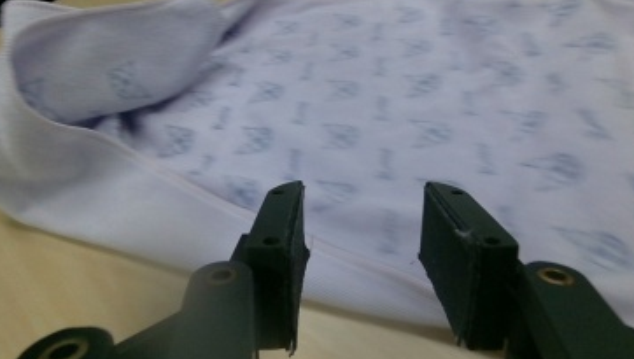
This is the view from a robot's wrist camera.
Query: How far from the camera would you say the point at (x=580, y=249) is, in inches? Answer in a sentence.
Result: The camera is separated from the point at (x=580, y=249) by 7.2 inches.
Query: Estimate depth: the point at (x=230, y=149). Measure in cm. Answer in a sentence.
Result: In camera coordinates, the point at (x=230, y=149) has a depth of 26.8 centimeters.
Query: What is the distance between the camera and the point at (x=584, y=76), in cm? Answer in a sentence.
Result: Seen from the camera, the point at (x=584, y=76) lies at a depth of 26.2 centimeters.
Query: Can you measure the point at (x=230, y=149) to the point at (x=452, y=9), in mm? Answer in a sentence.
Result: From the point at (x=230, y=149) to the point at (x=452, y=9) it is 235 millimeters.
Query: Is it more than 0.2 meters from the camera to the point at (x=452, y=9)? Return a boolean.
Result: true
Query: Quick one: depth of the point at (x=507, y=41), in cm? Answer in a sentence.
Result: From where the picture was taken, the point at (x=507, y=41) is about 29.8 centimeters away.
